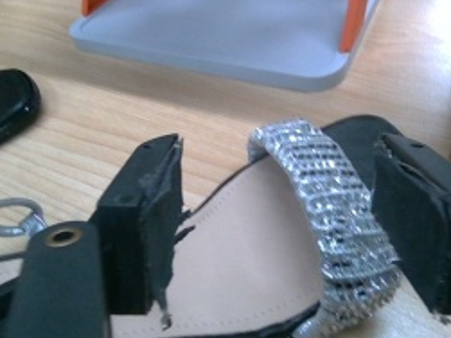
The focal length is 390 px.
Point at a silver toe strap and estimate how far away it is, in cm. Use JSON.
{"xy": [358, 256], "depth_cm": 13.0}
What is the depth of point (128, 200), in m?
0.072
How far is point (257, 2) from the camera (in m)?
0.327
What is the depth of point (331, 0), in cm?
31.0
